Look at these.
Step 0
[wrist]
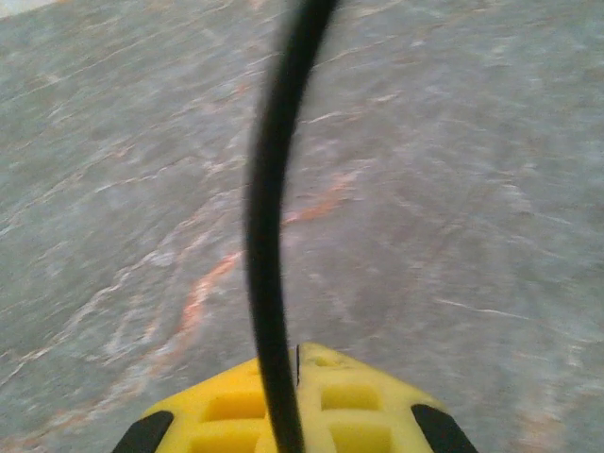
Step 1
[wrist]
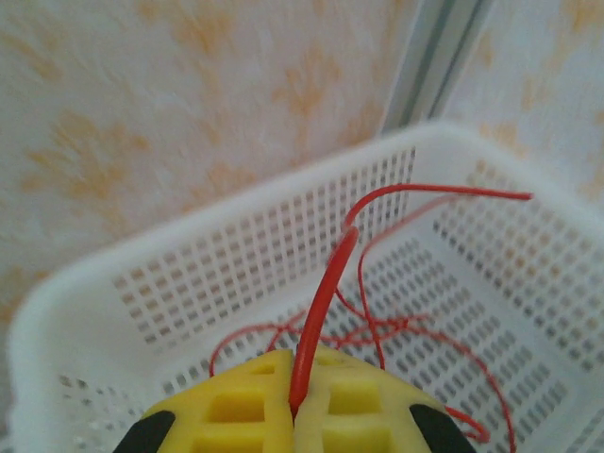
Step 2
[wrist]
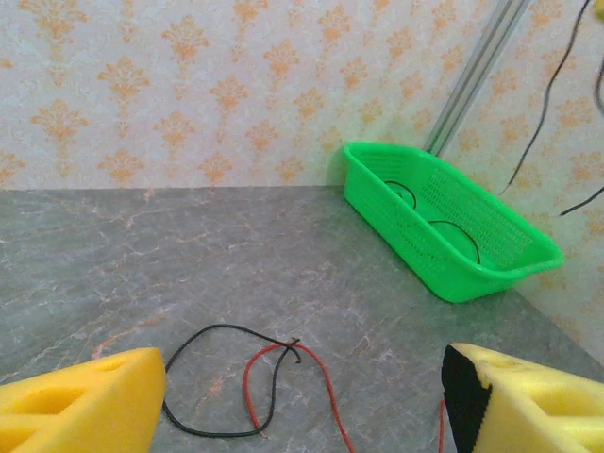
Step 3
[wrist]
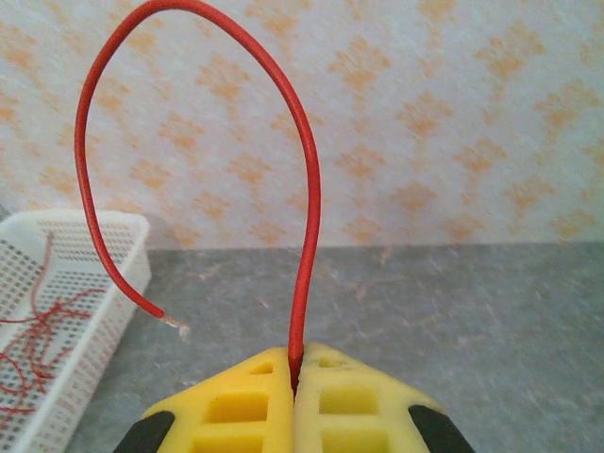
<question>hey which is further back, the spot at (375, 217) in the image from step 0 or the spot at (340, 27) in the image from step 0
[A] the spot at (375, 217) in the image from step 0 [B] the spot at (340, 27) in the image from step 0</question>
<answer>[B] the spot at (340, 27) in the image from step 0</answer>
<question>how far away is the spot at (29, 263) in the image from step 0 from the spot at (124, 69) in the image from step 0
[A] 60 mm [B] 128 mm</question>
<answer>[B] 128 mm</answer>
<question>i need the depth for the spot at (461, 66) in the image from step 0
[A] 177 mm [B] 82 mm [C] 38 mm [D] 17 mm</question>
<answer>[A] 177 mm</answer>
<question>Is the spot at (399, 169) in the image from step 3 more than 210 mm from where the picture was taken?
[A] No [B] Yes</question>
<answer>[B] Yes</answer>
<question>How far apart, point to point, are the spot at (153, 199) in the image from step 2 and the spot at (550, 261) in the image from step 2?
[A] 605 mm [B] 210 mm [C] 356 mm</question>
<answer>[A] 605 mm</answer>
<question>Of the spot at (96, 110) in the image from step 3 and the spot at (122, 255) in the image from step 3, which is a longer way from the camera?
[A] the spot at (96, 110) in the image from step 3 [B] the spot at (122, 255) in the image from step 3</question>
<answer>[B] the spot at (122, 255) in the image from step 3</answer>
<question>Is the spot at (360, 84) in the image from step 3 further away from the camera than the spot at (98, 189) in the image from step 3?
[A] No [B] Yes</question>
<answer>[A] No</answer>
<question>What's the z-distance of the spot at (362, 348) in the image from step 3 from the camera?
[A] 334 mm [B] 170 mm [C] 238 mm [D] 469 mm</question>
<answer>[D] 469 mm</answer>
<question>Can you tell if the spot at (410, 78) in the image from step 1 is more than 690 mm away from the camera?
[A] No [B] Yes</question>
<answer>[A] No</answer>
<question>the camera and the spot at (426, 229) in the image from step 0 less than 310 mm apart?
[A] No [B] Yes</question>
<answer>[B] Yes</answer>
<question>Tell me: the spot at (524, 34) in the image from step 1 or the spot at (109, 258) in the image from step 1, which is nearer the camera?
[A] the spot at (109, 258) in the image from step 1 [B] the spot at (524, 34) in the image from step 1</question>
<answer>[A] the spot at (109, 258) in the image from step 1</answer>
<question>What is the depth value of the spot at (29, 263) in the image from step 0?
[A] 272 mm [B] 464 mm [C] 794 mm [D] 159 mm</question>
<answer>[D] 159 mm</answer>
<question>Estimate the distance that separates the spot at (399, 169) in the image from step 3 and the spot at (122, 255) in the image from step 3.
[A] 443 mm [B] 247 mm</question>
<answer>[A] 443 mm</answer>
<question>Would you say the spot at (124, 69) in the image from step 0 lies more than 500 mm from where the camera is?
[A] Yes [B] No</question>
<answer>[B] No</answer>
